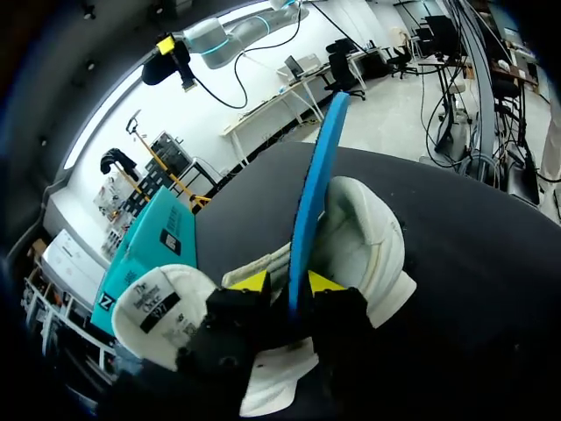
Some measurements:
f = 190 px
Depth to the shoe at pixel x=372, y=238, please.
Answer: Looks like 4.0 in.
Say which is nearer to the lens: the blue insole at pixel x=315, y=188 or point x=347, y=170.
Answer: The blue insole at pixel x=315, y=188 is nearer.
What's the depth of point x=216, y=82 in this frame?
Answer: Roughly 90.5 in from the viewpoint.
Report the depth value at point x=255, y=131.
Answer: Maybe 115.8 in.
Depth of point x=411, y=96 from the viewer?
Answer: It's 71.5 in away.
